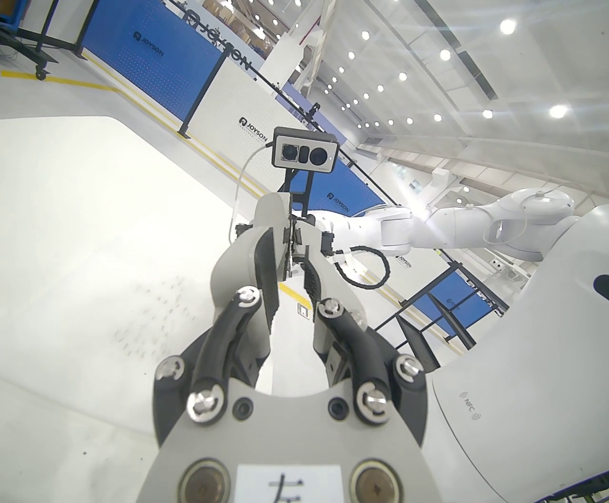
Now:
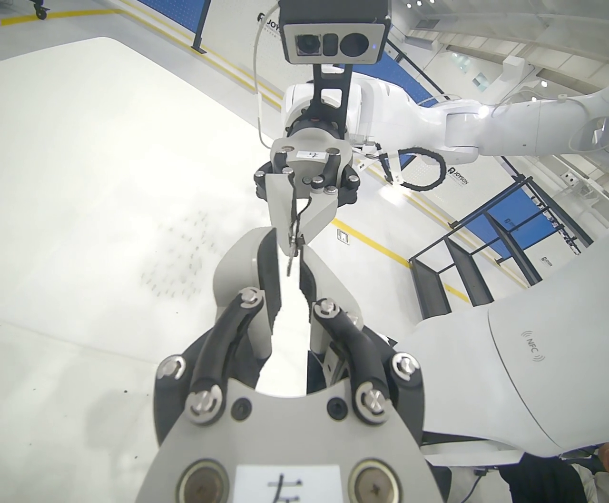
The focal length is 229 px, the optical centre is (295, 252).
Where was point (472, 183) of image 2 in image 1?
[415, 267]
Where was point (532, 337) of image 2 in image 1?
[468, 397]
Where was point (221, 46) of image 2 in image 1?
[203, 135]
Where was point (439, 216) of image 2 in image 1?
[390, 294]
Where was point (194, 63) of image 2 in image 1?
[179, 145]
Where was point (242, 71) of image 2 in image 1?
[219, 157]
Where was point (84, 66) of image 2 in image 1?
[90, 139]
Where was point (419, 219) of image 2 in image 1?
[373, 297]
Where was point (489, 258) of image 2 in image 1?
[438, 335]
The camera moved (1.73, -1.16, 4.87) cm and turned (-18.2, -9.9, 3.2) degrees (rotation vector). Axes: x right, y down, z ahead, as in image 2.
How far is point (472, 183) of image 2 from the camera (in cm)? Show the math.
Match in image 1: (415, 267)
Lens distortion: too large to triangulate
Depth by eye ~ 348.6 cm
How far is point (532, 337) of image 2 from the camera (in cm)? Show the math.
Match in image 1: (468, 397)
Lens distortion: too large to triangulate
Depth by eye ~ 26.8 cm
